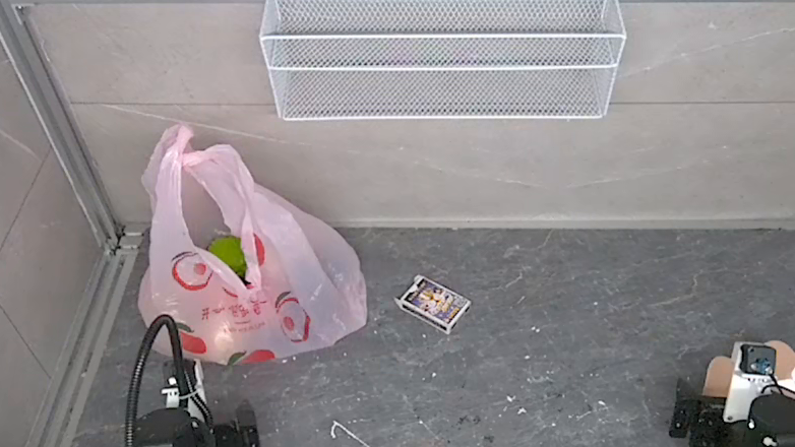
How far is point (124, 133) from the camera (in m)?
1.129
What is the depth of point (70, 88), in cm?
107.2
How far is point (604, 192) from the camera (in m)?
1.210
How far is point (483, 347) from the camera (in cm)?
108.0
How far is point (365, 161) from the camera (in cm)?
117.1
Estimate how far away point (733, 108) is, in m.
1.101
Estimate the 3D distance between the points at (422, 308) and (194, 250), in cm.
34.2
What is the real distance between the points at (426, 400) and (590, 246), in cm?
39.6
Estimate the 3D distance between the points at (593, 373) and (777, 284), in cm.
35.7
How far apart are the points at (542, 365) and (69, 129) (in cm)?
77.6
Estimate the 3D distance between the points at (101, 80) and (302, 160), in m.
0.304
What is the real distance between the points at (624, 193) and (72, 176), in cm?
87.5
